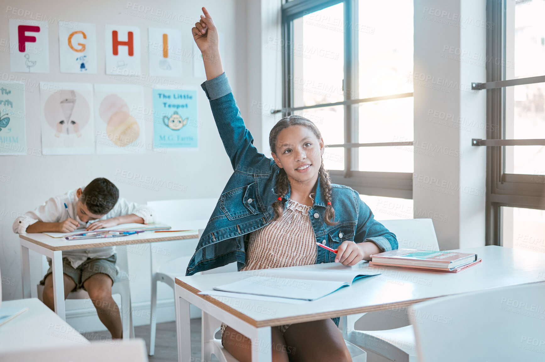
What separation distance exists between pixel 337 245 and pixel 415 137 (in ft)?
3.06

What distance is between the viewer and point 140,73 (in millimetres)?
3494

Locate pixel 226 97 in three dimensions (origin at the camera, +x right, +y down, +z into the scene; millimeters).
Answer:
(-165, -301, 1759)

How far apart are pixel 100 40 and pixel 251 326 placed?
9.51 ft

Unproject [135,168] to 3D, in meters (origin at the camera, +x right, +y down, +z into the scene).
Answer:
(-0.98, -0.09, 3.50)

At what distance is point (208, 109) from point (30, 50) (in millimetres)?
1251

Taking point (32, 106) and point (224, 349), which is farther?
point (32, 106)

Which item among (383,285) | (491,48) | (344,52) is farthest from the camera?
(344,52)

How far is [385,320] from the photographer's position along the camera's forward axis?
2.43 metres

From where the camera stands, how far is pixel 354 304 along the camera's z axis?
3.67 feet

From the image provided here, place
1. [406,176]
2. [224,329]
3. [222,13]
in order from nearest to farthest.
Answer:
[224,329], [406,176], [222,13]

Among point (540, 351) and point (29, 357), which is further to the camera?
point (540, 351)

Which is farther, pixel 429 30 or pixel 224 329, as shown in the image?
pixel 429 30

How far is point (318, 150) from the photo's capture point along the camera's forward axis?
1.77 m

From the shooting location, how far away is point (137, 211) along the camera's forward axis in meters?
2.86

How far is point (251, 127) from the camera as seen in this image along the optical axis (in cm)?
390

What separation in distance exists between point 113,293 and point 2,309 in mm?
1492

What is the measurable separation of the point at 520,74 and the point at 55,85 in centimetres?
277

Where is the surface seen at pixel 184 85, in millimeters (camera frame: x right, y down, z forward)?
(-657, -706, 3629)

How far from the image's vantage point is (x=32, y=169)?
3.22 metres

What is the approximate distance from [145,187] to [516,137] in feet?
8.06

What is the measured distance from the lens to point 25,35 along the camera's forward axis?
3.16 meters

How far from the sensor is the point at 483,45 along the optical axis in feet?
7.20
